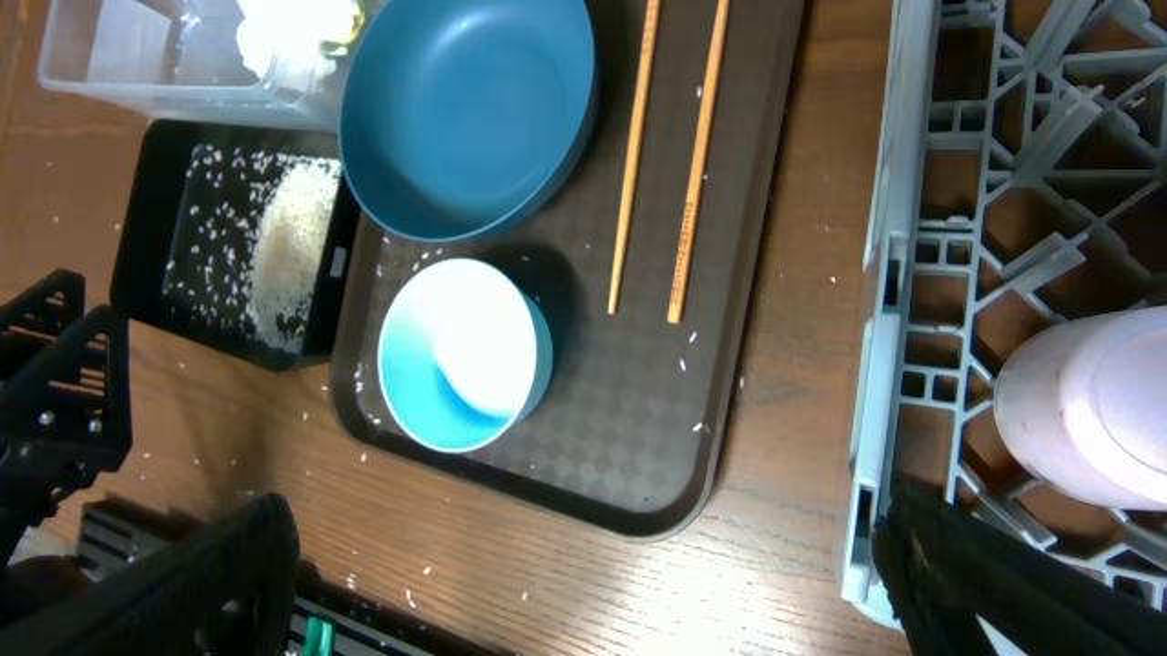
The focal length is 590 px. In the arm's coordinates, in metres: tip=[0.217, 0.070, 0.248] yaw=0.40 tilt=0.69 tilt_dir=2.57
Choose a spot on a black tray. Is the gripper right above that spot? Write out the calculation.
Black tray: pixel (606, 458)
Where the gripper would land: (776, 441)
Error right in the image ≈ -0.101 m
Error up in the image ≈ -0.014 m
Image right, in the arm's axes = (cos(yaw), sin(yaw)) = (cos(0.40), sin(0.40)) = (0.921, 0.389)
Image up, in the arm's axes = (-sin(yaw), cos(yaw)) = (-0.389, 0.921)
Move = error right · image right + error up · image up = -0.101 · (0.921, 0.389) + (-0.014) · (-0.389, 0.921) = (-0.088, -0.052) m
Goal = tip + move = (0.217, 0.070) + (-0.088, -0.052) = (0.129, 0.018) m
Length of the move = √((-0.088)² + (-0.052)²) = 0.102 m
Lined up (within 0.02 m)? 0.102 ≥ 0.02, so no
